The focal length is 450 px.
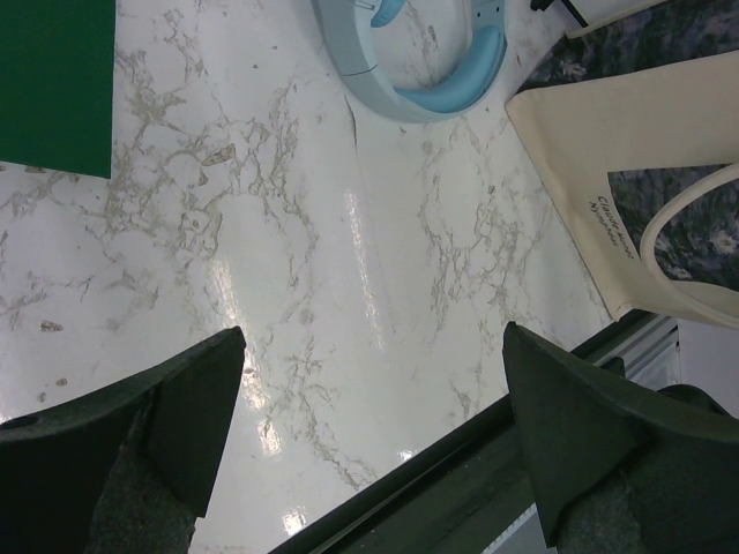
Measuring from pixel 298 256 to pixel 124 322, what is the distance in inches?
5.02

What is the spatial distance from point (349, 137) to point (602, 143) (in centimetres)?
26.0

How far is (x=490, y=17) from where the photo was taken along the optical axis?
413mm

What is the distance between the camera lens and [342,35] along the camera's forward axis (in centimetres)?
32.5

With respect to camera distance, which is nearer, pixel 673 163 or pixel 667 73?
pixel 667 73

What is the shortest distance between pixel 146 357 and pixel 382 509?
0.257m

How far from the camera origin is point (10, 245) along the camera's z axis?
0.811ft

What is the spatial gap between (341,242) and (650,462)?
0.318 meters

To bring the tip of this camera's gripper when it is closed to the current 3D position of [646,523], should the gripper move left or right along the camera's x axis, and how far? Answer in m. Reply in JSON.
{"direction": "right", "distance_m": 0.044}

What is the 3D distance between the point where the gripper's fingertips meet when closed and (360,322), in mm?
240

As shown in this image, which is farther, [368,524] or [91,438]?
[368,524]

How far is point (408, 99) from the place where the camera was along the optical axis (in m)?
0.353

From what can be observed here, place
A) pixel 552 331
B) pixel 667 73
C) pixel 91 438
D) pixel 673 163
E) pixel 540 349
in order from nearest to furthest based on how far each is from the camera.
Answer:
pixel 91 438 < pixel 540 349 < pixel 667 73 < pixel 673 163 < pixel 552 331

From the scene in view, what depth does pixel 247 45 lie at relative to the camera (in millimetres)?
318

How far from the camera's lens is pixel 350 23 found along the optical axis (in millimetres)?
312

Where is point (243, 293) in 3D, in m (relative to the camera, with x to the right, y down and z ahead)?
(-0.096, 0.011, 0.326)

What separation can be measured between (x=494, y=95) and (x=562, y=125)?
7.7 cm

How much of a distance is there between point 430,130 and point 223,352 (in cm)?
34.5

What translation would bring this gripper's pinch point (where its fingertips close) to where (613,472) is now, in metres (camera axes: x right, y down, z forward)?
(0.042, 0.015, -0.073)

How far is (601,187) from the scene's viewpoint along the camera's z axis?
0.480 metres

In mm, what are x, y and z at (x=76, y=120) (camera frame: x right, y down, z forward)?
(-170, -90, 254)

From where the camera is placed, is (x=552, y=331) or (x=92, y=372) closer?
(x=92, y=372)

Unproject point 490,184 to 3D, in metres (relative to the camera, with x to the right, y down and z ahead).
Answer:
(0.120, -0.099, 0.475)

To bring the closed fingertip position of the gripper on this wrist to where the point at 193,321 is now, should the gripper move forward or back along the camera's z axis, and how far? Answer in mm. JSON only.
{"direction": "forward", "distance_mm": 157}

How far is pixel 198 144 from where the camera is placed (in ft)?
0.991

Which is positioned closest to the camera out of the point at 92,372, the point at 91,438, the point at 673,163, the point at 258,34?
the point at 91,438

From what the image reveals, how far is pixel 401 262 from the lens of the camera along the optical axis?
16.13 inches
